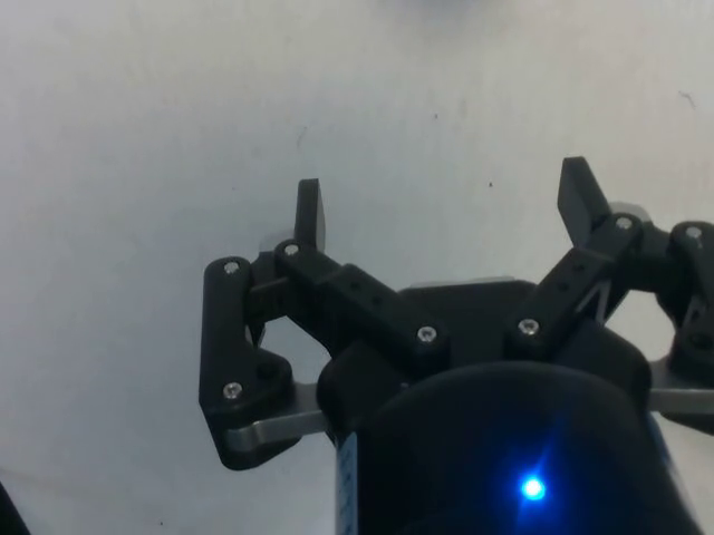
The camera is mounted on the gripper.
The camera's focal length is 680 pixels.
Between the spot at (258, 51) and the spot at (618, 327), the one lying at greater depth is the spot at (618, 327).
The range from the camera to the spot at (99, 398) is 53.0 centimeters.
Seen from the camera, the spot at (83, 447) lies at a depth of 55.7 centimeters.
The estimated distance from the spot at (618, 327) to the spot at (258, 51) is 31.2 centimeters.
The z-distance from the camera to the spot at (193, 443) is 55.4 centimeters.
